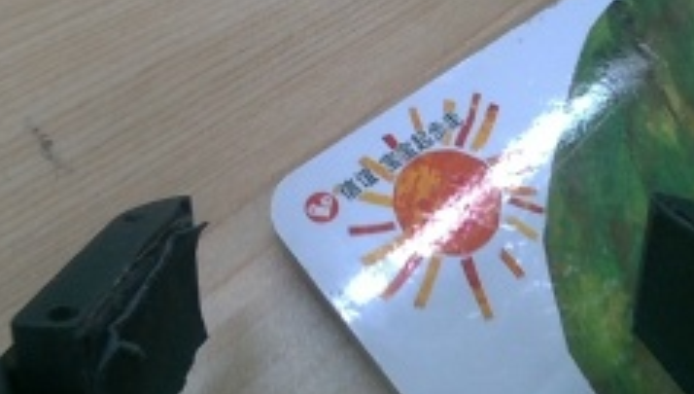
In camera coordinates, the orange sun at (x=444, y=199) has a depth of 0.128 metres.
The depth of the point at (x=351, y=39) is 0.160 metres.
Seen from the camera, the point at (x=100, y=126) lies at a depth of 0.147 metres.
